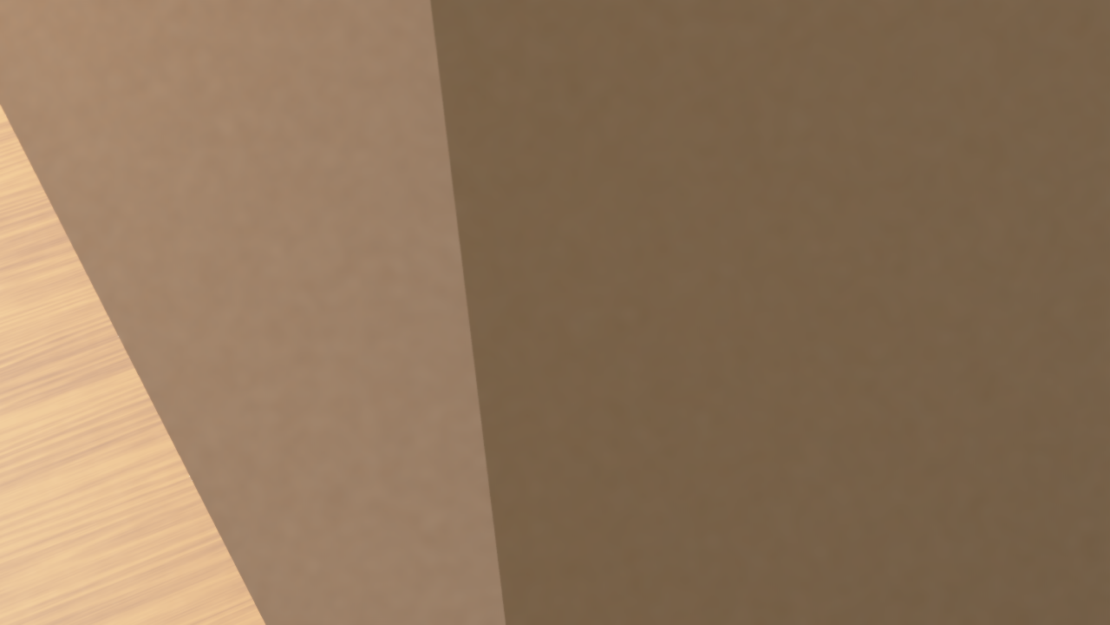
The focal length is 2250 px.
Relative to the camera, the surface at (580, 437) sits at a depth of twenty centimetres.
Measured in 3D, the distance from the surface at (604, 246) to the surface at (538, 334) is one centimetre.
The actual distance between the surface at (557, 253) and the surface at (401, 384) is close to four centimetres.
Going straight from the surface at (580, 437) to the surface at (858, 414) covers three centimetres.
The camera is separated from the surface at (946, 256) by twenty-one centimetres.
